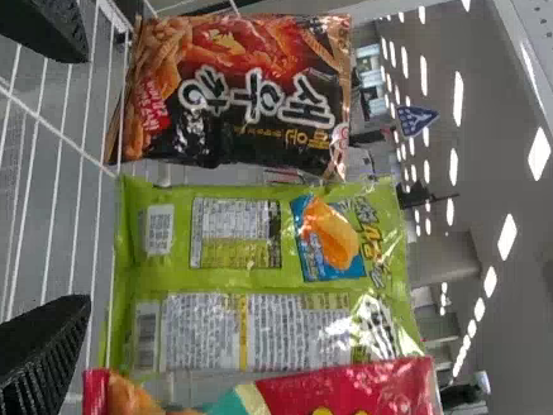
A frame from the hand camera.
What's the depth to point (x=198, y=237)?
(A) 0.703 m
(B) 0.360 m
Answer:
B
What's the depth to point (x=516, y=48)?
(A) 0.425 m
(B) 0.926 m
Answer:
A
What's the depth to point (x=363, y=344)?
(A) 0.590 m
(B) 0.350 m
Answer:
B
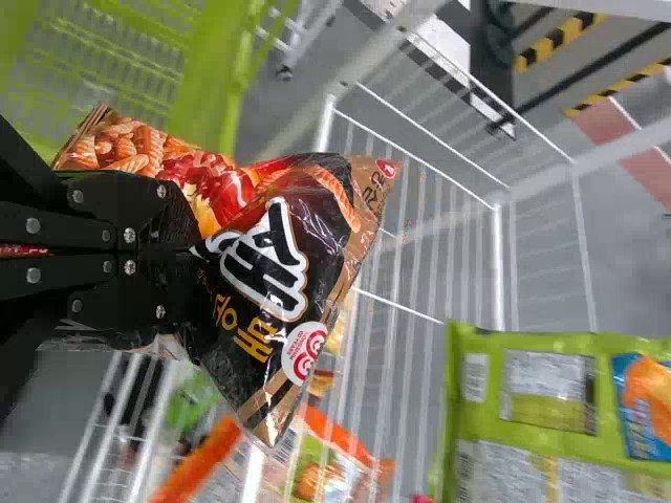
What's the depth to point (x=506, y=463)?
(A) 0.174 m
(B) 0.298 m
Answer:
B
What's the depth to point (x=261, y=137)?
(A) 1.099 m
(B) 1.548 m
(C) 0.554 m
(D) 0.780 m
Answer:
B
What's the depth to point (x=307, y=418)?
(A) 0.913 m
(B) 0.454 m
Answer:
B
